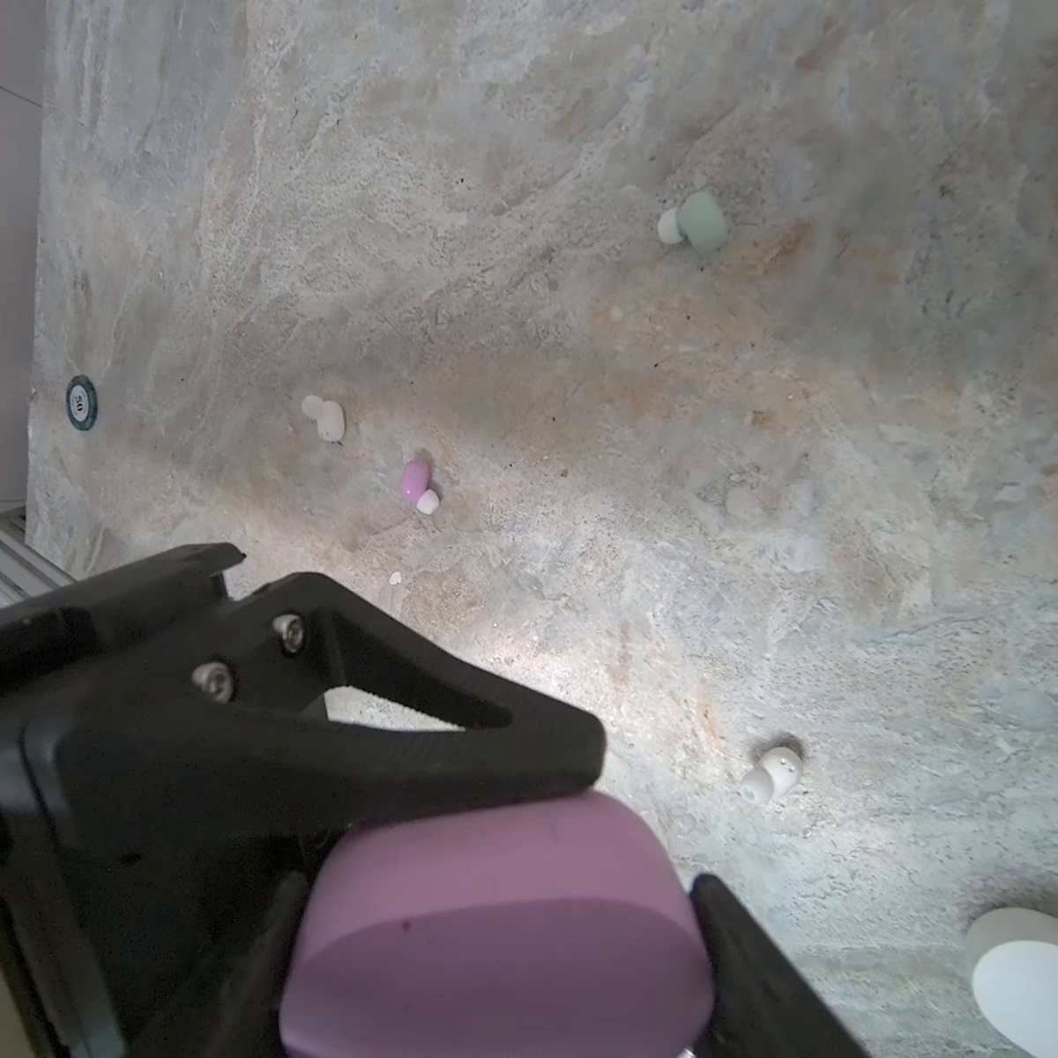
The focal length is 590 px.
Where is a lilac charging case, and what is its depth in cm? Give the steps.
Location: (500, 931)
Edge pixels: (301, 925), (696, 925)
Span in pixels = 696 − 301 = 395 px
True span ≈ 5.2 cm
Depth = focal length × true span / span in pixels = 590 × 5.2 / 395 = 7.8 cm
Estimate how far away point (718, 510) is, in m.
0.255
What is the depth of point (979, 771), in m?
0.220
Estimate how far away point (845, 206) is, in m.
0.220
